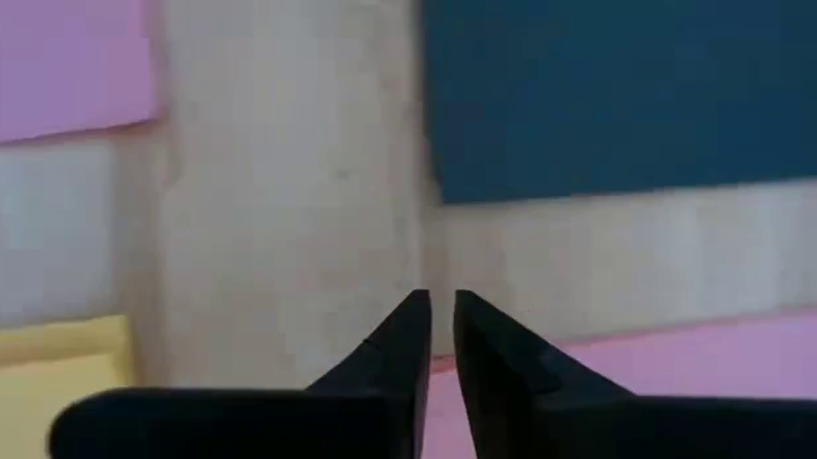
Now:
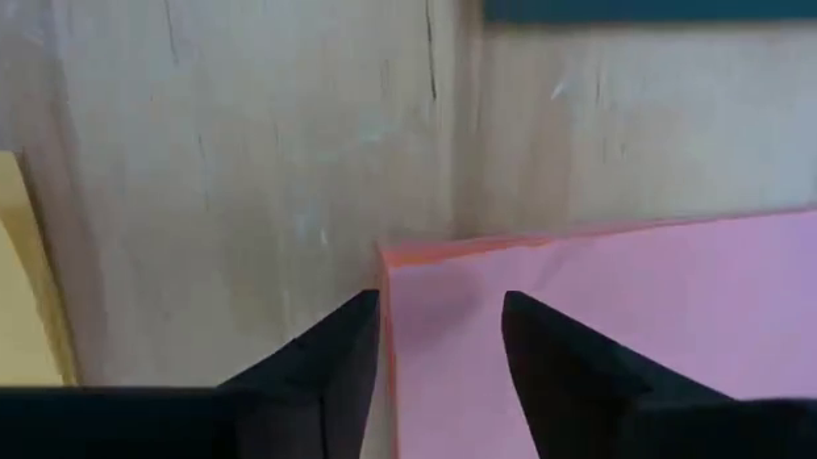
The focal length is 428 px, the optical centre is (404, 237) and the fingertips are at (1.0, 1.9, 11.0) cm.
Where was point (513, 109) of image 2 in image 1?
[462, 264]
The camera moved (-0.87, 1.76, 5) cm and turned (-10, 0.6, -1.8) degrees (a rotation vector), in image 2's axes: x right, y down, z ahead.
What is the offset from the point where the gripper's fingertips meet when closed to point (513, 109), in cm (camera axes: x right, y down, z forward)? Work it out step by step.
Same point in image 1: (462, 264)
Lens distortion: small
Without the rotation = (462, 264) rotated by (10, -0.6, 1.8) degrees = (458, 191)
Shift in y = 191 - 109 = 82 px
Pixels from centre = 191 - 237 = -46 px
Depth = (focal length · move down - pixels from centre · move ahead) / shift = (428 · 1.76 - (-46) · 5) / 82 = (753.28 - (-230)) / 82 = 983.28 / 82 = 12.0 cm
Right of the camera = (x - centre x) · depth / focal length = (513 - 404) · 12.0 / 428 = 3.1 cm
Down from the camera = (y - centre y) · depth / focal length = (109 - 237) · 12.0 / 428 = -3.6 cm
From the fingertips = (right, down, depth) - fingertips = (3.1, -3.6, 12.0) - (1.0, 1.9, 11.0) = (2.1, -5.5, 1.0) cm
Would the fingertips close on that exact spot? no
